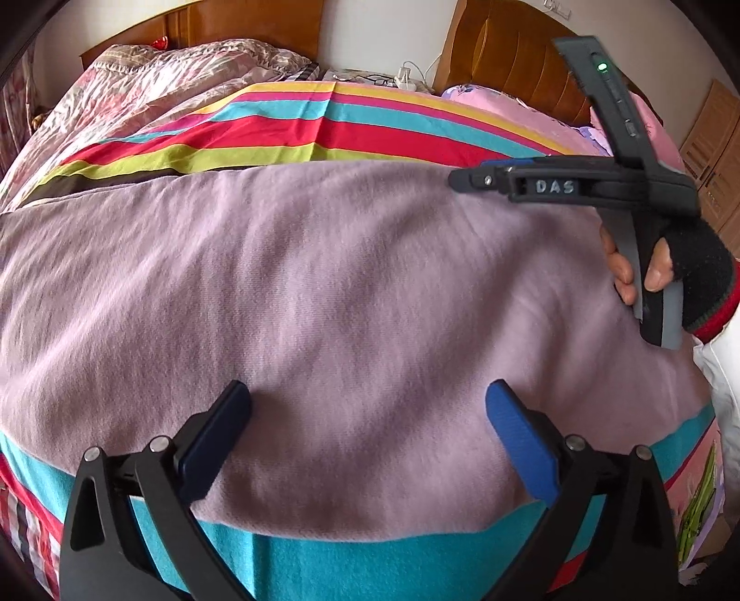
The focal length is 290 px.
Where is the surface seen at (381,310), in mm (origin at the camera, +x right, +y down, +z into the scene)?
(5, 3, 130)

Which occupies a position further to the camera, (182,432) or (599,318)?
(599,318)

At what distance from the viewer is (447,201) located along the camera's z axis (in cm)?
17.4

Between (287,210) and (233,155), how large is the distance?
110 mm

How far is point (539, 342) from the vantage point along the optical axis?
5.47 inches

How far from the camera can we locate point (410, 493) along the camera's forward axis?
95 millimetres

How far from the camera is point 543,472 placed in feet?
0.20

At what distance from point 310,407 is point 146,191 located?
194mm

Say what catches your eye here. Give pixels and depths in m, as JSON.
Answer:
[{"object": "striped blanket", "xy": [324, 124], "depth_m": 0.240}]

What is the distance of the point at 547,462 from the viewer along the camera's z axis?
0.06m

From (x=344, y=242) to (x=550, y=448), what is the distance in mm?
124

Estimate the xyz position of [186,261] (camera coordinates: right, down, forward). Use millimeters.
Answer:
(-93, -22, 122)

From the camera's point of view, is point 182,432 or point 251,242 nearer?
point 182,432

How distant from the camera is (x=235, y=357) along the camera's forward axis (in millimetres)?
112

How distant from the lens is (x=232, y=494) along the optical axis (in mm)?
82

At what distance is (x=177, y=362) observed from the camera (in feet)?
0.34

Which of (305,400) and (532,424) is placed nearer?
(532,424)

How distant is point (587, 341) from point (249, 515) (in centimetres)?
21.2
